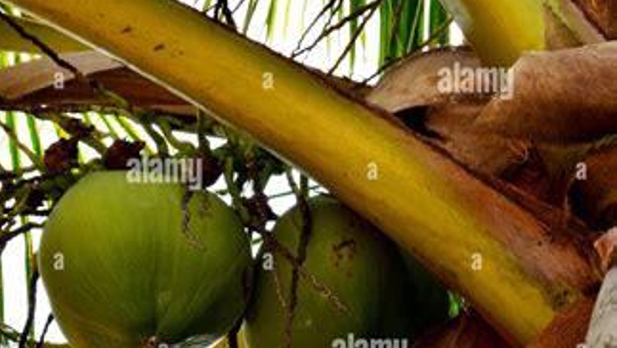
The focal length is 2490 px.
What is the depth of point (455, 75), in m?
2.431
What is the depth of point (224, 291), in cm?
238.3
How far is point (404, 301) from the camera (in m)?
2.425
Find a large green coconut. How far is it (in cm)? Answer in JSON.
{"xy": [142, 272], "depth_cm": 233.9}
